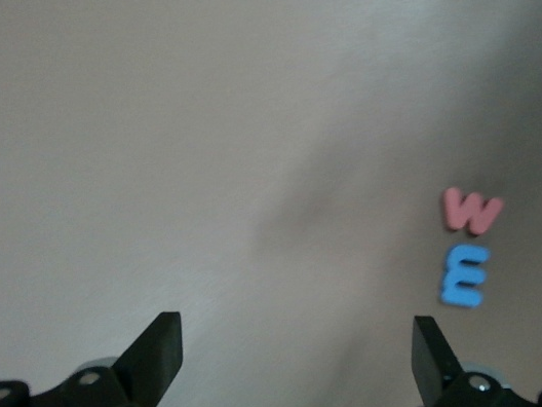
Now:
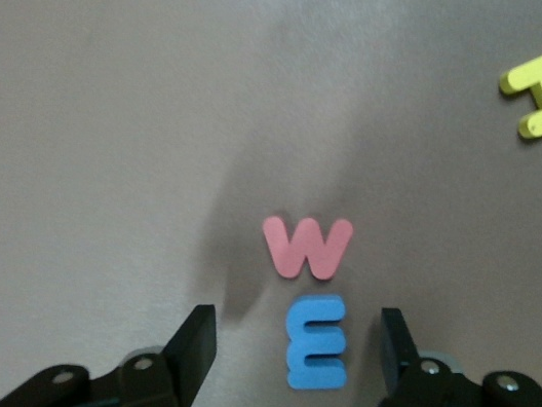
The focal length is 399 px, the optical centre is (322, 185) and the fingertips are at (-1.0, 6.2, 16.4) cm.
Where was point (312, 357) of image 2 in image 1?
[460, 284]
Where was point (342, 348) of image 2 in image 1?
[481, 281]
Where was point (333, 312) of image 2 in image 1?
[480, 257]
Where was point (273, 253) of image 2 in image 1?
[448, 211]
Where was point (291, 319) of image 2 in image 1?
[451, 257]
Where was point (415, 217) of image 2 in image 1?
out of view
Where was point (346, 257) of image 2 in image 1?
[495, 223]
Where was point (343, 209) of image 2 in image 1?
[497, 192]
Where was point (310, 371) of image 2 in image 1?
[457, 293]
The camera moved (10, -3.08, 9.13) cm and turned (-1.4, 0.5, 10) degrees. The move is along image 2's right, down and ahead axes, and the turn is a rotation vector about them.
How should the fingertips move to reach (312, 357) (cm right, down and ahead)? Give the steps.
Match in image 1: (460, 284)
Lens distortion: small
With the camera's turn undone = (460, 284) rotated by (1.4, -0.5, -10) degrees = (470, 249)
Parallax in x = 470 - 312 = 158 px
Pixels from centre = 470 - 322 = 148 px
Depth = (focal length × move right - pixels from centre × move ahead) / parallax = (399 × 10 - 148 × 9.13) / 158 = (3990 - 1351.24) / 158 = 2638.76 / 158 = 16.7 cm
Right of the camera = (x - centre x) × depth / focal length = (312 - 322) × 16.7 / 399 = -0.4 cm
Down from the camera = (y - centre y) × depth / focal length = (357 - 185) × 16.7 / 399 = 7.2 cm
From the fingertips = (right, down, depth) - fingertips = (-0.4, 7.2, 16.7) - (-1.0, 6.2, 16.4) = (0.6, 1.0, 0.3) cm
Between the fingers? maybe
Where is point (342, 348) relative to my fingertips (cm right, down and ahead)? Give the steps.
Match in image 1: (481, 281)
Lens distortion: small
With the camera's turn undone = (481, 281) rotated by (1.4, -0.5, -10) degrees = (490, 242)
Parallax in x = 490 - 342 = 148 px
Pixels from centre = 490 - 322 = 168 px
Depth = (focal length × move right - pixels from centre × move ahead) / parallax = (399 × 10 - 168 × 9.13) / 148 = (3990 - 1533.84) / 148 = 2456.16 / 148 = 16.6 cm
Right of the camera = (x - centre x) × depth / focal length = (342 - 322) × 16.6 / 399 = 0.8 cm
Down from the camera = (y - centre y) × depth / focal length = (348 - 185) × 16.6 / 399 = 6.8 cm
From the fingertips = (right, down, depth) - fingertips = (0.8, 6.8, 16.6) - (-1.0, 6.2, 16.4) = (1.8, 0.6, 0.2) cm
Between the fingers? yes
